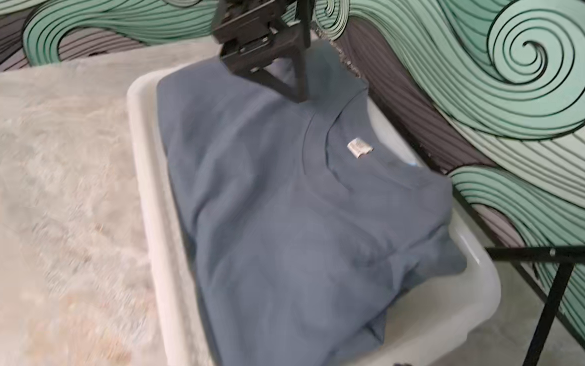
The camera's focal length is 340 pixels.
sensor-to-point at (17,115) distance - 16 in
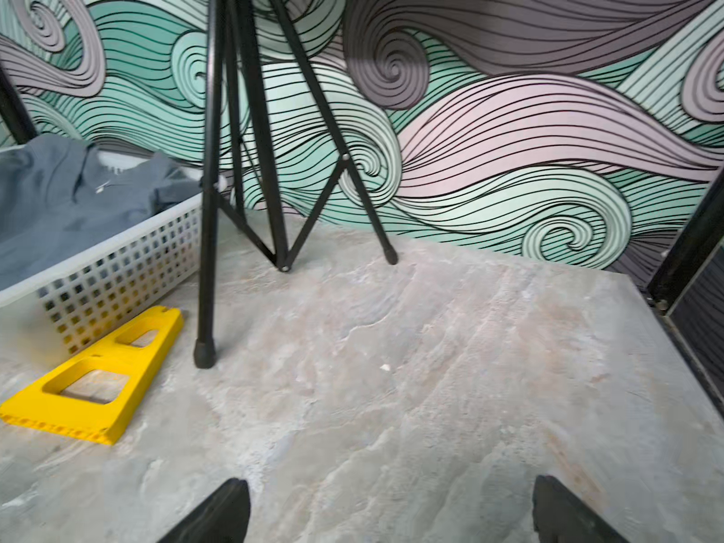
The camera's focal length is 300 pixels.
sensor-to-point at (275,77) distance - 19 in
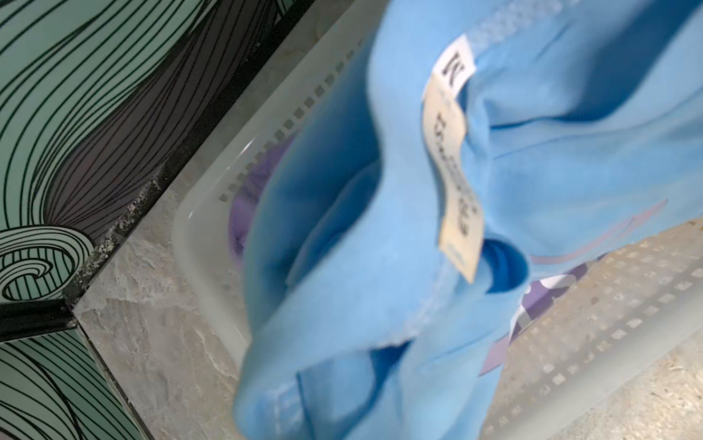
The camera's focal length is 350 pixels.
sensor-to-point at (55,361) distance - 17 in
